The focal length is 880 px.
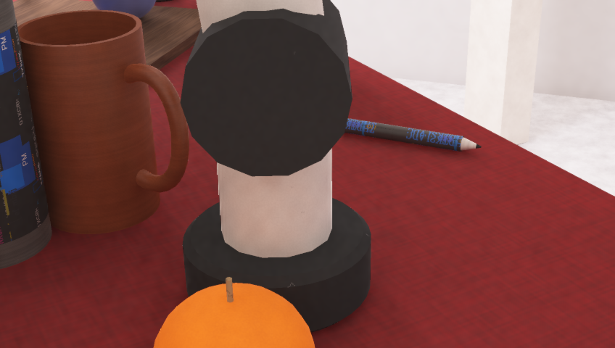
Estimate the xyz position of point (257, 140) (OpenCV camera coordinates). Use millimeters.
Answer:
(-22, -15, 383)

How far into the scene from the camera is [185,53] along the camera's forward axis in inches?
32.06

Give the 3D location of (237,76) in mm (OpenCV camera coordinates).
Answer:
(-29, -41, 370)

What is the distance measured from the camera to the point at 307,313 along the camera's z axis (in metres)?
0.42

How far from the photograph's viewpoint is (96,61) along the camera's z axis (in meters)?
0.47

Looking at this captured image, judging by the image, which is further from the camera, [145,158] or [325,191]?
[145,158]

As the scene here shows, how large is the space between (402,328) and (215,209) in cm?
11.8

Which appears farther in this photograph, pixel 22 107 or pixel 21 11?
pixel 21 11

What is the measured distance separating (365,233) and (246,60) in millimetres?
123

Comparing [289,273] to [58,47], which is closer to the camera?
[289,273]

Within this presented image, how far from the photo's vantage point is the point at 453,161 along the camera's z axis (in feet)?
1.96

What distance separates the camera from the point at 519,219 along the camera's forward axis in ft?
1.72

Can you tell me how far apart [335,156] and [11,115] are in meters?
0.23

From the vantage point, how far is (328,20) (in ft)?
1.31

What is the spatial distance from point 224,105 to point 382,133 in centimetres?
26.5

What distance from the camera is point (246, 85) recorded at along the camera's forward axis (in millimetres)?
372

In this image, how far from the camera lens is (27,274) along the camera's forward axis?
479 mm
